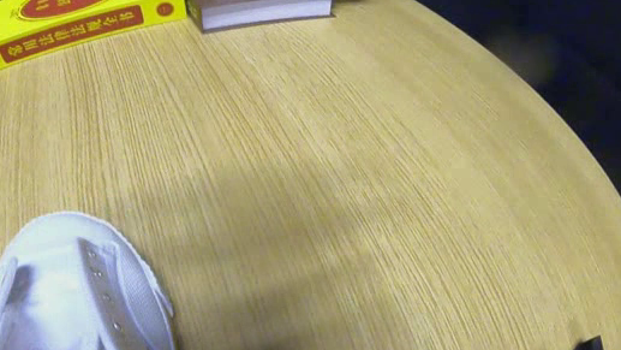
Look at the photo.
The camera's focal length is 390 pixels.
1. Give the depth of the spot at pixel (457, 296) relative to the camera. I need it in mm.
approximately 222 mm
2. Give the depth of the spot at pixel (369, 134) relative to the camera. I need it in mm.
approximately 300 mm
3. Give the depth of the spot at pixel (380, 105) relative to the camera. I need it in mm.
approximately 326 mm
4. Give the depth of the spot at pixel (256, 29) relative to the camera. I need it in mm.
approximately 390 mm
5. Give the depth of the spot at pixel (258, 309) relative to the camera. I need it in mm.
approximately 198 mm
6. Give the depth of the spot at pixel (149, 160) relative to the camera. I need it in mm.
approximately 253 mm
